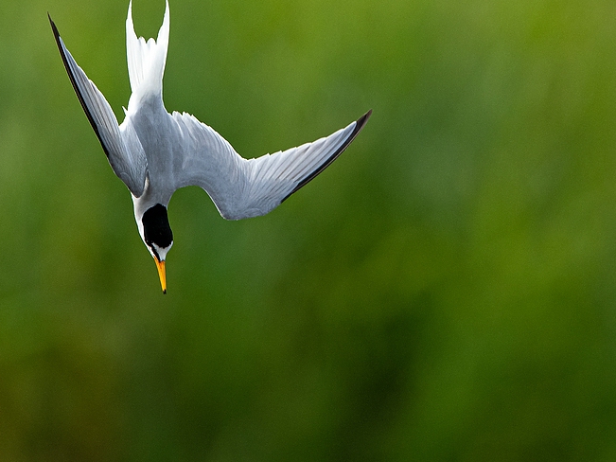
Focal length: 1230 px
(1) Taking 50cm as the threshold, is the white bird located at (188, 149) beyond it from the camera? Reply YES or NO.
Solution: YES
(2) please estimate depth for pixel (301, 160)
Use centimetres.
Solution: It's 95.9cm away.
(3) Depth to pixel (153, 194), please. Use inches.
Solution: 33.1in from the camera.
